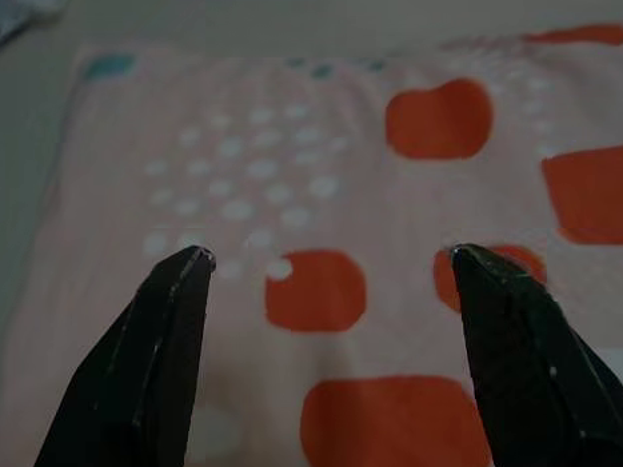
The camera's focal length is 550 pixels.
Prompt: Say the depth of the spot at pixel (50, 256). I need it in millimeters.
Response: 305

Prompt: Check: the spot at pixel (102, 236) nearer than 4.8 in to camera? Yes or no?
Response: no

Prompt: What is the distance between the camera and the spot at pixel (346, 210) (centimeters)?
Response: 28.1

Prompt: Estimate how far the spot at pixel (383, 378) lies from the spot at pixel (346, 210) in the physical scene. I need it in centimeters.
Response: 8.7

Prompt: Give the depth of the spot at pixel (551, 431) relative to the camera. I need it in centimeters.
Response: 7.4

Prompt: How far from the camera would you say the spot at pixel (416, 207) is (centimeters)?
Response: 27.2

